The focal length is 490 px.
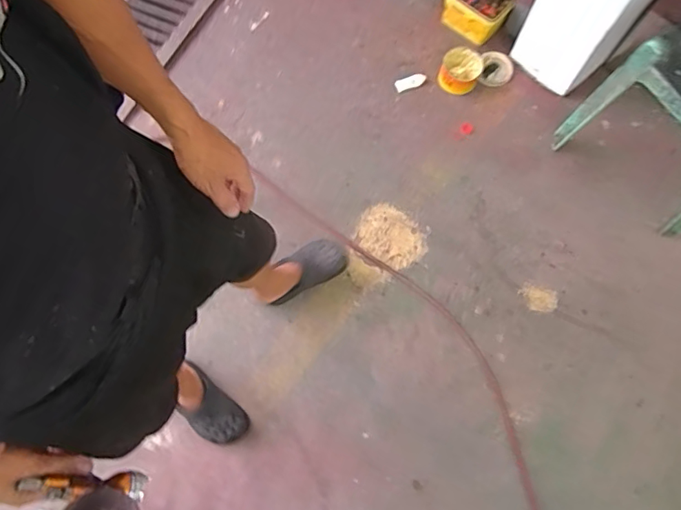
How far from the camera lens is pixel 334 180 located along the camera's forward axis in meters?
1.52

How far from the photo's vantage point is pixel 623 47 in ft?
4.85

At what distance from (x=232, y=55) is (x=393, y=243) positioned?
0.83 m

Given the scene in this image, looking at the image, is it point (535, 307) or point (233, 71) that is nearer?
point (535, 307)

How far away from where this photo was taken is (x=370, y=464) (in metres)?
1.26

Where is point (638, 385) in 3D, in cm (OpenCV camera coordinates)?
(80.7, 35.3, 133.8)

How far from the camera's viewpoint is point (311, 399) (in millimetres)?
1301

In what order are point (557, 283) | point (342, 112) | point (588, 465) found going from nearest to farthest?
point (588, 465) < point (557, 283) < point (342, 112)

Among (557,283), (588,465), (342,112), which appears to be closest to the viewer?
(588,465)

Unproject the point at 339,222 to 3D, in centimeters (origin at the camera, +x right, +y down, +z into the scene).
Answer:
(-0.3, -9.7, 146.5)

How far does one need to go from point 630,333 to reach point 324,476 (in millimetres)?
926

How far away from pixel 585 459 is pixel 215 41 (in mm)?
1662

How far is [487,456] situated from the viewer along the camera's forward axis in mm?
1266

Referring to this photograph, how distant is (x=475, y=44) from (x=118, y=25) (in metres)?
1.44

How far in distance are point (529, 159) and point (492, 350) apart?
2.005 feet

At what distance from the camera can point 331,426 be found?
4.214 ft

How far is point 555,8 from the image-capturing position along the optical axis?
1.40 m

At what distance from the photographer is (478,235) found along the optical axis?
1.46 metres

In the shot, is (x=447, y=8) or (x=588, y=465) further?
(x=447, y=8)

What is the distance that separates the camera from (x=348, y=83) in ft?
5.26

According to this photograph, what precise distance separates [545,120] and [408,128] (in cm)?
43.6

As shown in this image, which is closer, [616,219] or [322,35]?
[616,219]

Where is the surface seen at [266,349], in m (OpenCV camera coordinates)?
(-0.200, 0.255, 1.331)
